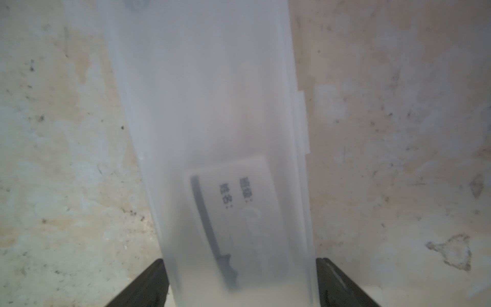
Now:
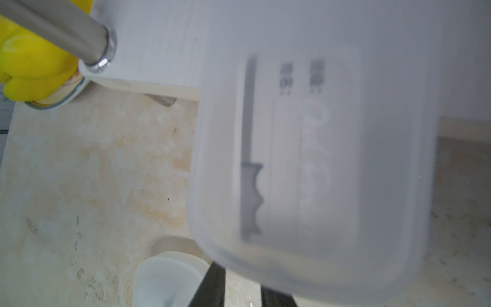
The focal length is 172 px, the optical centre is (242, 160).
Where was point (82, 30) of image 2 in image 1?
out of view
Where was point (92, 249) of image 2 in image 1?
out of view
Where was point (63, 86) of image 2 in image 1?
out of view
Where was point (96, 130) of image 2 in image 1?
out of view
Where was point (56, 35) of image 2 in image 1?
out of view
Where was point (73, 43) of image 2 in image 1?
out of view
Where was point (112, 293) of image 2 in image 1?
out of view
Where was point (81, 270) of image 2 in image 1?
out of view
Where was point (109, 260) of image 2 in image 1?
out of view
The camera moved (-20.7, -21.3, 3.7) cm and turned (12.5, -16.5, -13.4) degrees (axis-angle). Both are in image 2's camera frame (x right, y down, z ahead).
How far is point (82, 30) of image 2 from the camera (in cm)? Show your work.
In image 1: out of view, so can't triangulate
Depth by eye ≈ 9.8 cm
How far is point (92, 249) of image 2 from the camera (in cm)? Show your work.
In image 1: out of view, so can't triangulate
Depth by eye ≈ 19.3 cm
